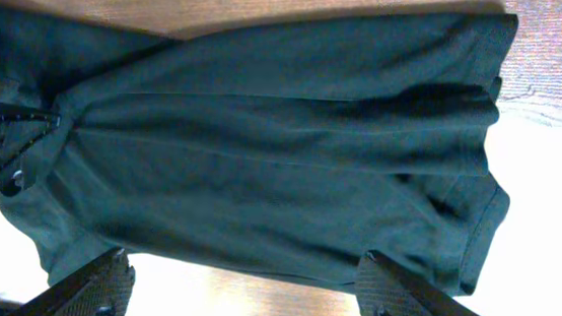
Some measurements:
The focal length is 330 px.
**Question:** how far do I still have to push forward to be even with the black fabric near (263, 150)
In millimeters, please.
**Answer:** 221 millimeters.

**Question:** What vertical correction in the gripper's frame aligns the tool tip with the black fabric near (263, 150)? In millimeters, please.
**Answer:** 68 millimeters down.

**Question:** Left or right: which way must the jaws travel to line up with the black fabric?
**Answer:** Right.

